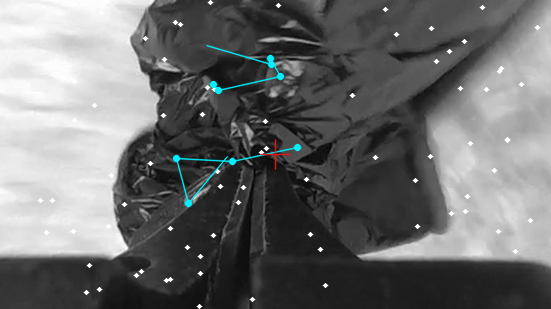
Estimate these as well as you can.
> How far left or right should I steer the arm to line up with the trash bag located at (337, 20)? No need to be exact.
20 mm right
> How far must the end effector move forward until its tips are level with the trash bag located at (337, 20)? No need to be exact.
21 mm
